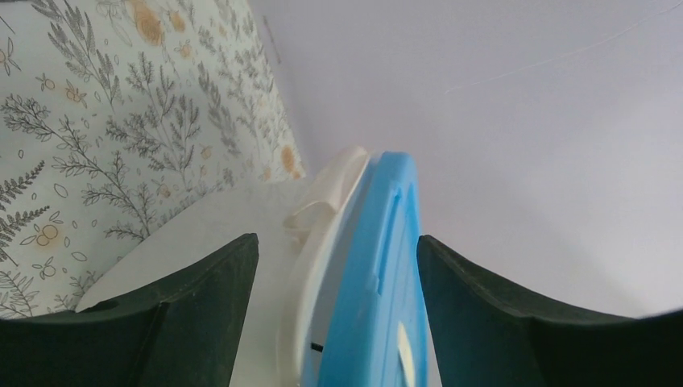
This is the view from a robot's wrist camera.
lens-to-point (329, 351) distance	14.8 centimeters.
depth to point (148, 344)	6.5 centimeters.
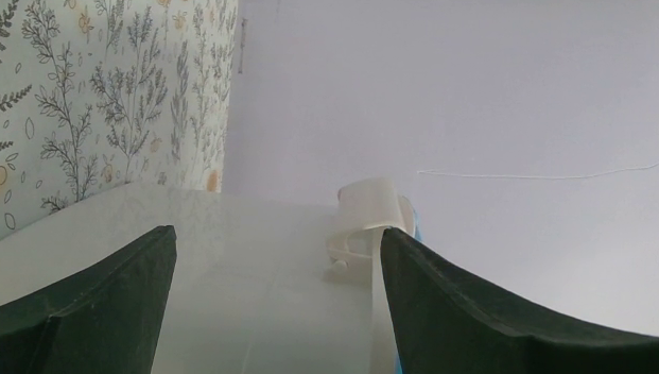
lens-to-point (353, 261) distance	22.2 centimeters.
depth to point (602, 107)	51.5 centimeters.
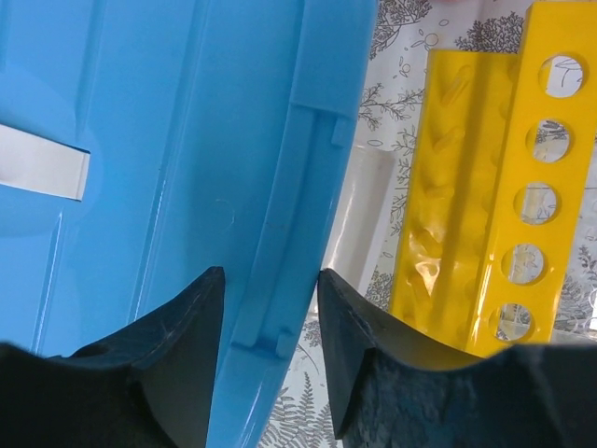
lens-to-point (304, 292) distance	14.3 centimeters.
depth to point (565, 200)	20.9 centimeters.
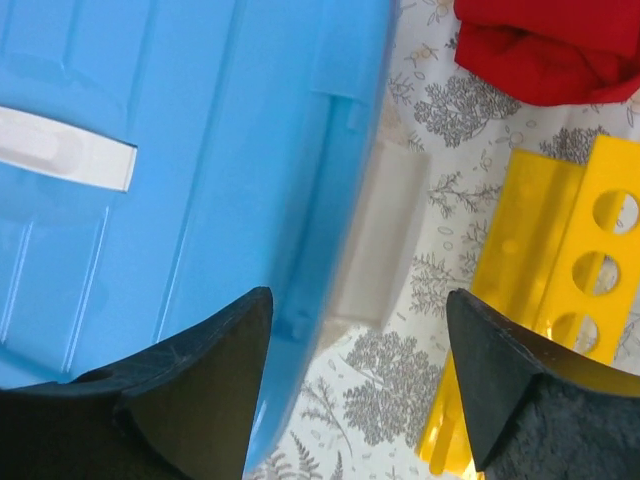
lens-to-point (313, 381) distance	35.1 centimeters.
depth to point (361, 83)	15.1 centimeters.
